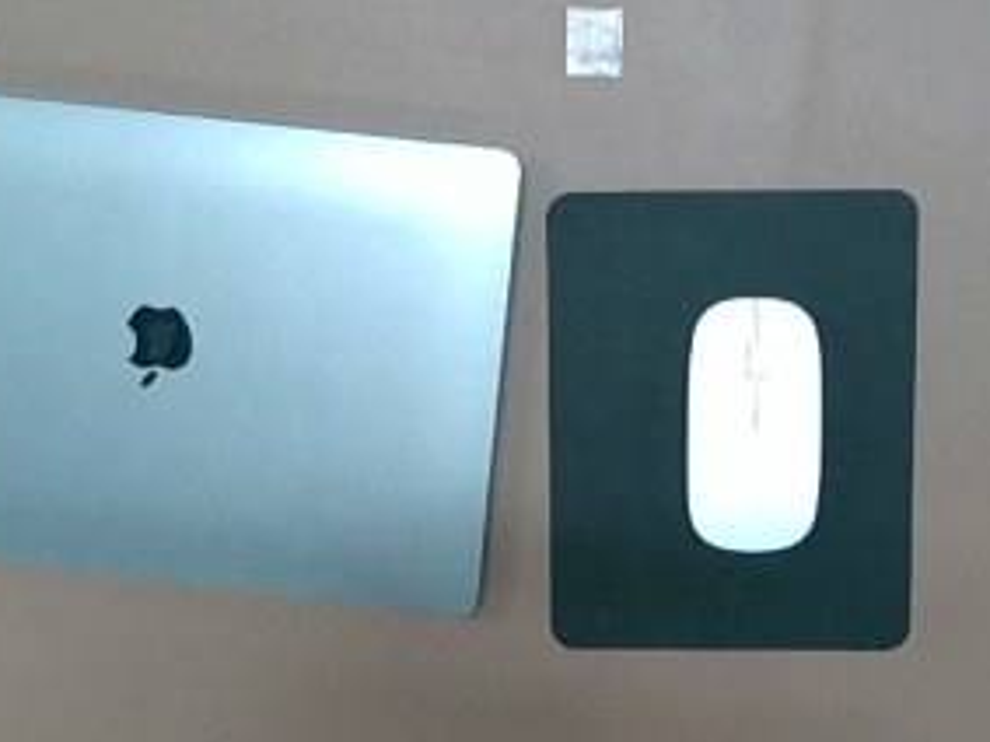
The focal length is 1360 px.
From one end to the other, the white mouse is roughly 11.4 cm.
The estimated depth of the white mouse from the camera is 60.5 cm.
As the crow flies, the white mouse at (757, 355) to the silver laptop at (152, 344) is 27.1 cm.
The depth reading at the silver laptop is 60.8 cm.
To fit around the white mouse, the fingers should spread 5.9 cm.
